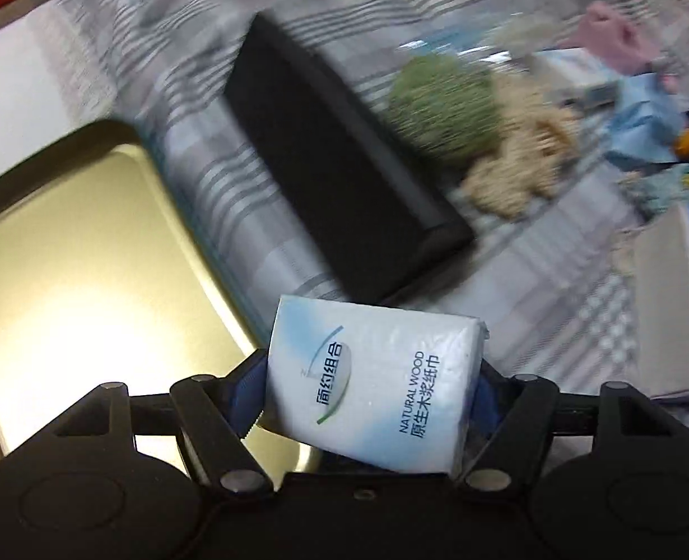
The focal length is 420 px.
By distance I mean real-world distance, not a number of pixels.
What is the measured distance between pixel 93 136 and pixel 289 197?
0.630 feet

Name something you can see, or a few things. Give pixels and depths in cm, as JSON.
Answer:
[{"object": "gold tray", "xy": [73, 276], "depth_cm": 24.9}, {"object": "tissue pack", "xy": [372, 385], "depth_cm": 11.9}, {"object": "black box", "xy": [341, 163], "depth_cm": 17.7}]

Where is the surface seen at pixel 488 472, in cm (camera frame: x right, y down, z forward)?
(2.3, 3.2, 6.2)

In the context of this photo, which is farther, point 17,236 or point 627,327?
point 17,236

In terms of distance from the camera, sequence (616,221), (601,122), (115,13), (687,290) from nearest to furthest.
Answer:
(687,290) < (616,221) < (601,122) < (115,13)

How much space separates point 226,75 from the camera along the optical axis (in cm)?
25.4

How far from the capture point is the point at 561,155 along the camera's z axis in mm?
205

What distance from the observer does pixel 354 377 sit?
122 mm

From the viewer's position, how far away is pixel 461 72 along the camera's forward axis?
0.189 metres

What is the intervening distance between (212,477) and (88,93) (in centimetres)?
42.0

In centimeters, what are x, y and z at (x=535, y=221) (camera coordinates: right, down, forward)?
(10.6, -3.2, 21.4)

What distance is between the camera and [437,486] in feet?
0.200

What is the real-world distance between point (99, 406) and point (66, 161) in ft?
0.907

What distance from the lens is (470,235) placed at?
0.169 m

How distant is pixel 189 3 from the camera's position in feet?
0.938

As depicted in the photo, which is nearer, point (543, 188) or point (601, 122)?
point (543, 188)

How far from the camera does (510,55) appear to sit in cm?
26.1

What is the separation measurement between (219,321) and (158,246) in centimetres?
7.2
